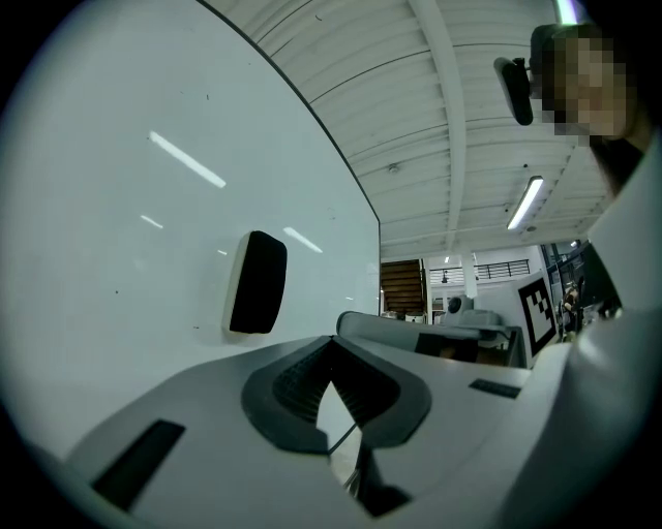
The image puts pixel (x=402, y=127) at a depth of 46 inches.
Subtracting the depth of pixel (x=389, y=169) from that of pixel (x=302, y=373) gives -64 inches.
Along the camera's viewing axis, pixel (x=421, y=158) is 58 inches out.
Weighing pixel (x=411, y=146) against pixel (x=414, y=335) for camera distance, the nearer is pixel (x=414, y=335).
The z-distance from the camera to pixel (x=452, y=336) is 3 inches.
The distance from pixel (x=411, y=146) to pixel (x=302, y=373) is 81 inches.
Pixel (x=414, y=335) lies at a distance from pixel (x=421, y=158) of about 84 inches.
